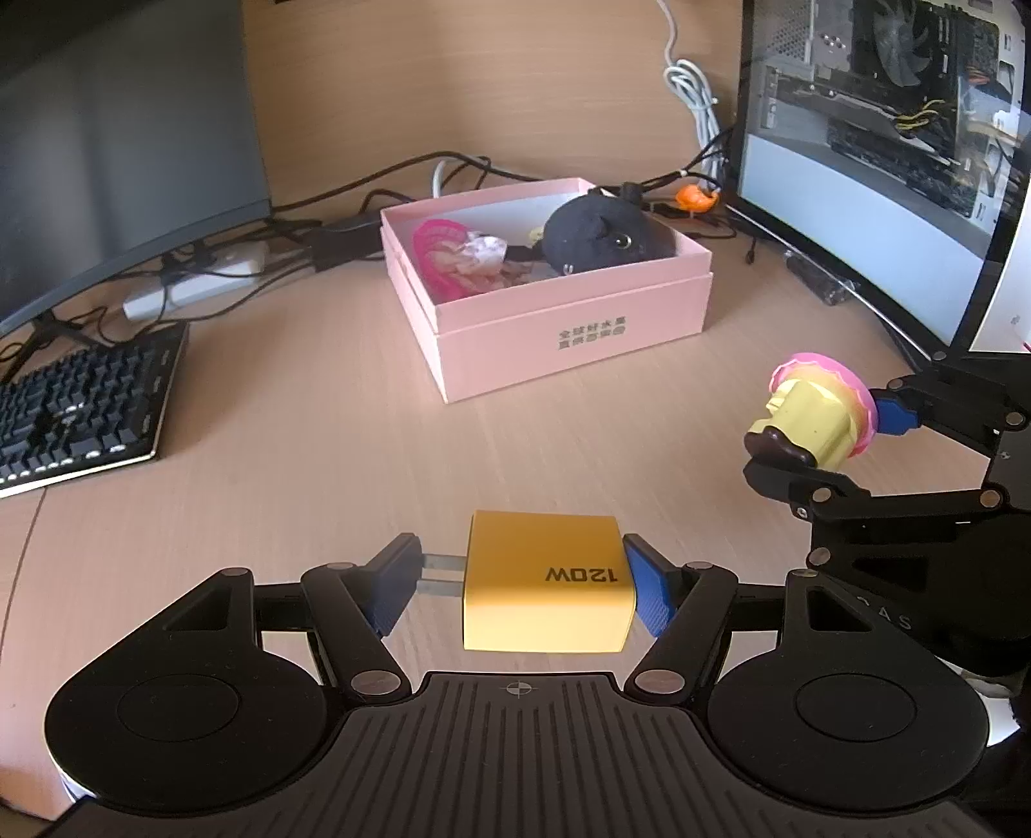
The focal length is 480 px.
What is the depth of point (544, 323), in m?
0.28
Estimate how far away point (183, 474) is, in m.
0.26
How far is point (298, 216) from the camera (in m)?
0.47
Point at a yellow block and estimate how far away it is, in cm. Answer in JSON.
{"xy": [549, 583], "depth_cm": 12.3}
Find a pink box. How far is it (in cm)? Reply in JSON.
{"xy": [499, 338], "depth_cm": 27.8}
